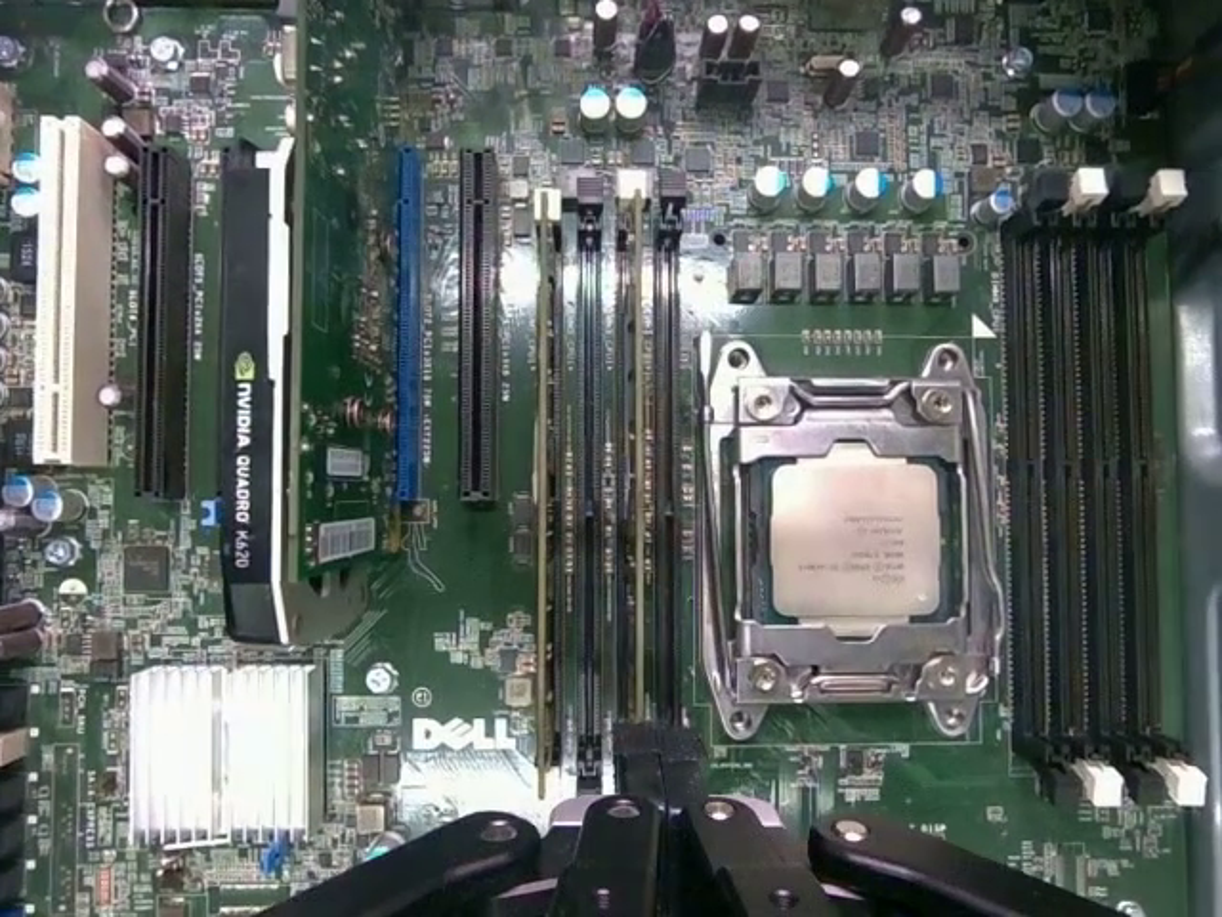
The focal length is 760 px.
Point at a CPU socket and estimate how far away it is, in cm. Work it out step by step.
Location: (850, 587)
Edges: (850, 379), (850, 702)
Span in pixels = 702 - 379 = 323 px
True span ≈ 8.3 cm
Distance = focal length × true span / span in pixels = 760 × 8.3 / 323 = 19.5 cm
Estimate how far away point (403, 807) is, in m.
0.19
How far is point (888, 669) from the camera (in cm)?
19.3
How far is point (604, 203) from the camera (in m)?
0.20
